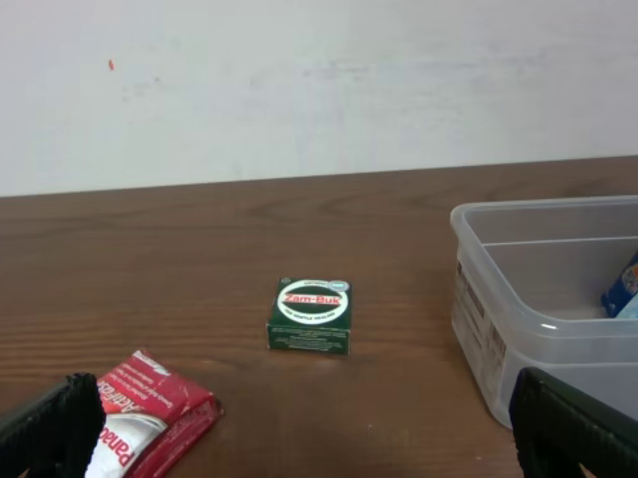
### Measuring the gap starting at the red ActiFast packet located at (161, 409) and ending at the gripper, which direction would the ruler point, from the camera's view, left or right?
Right

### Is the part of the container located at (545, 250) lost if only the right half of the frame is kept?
No

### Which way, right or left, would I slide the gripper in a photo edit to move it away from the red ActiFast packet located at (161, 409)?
Right

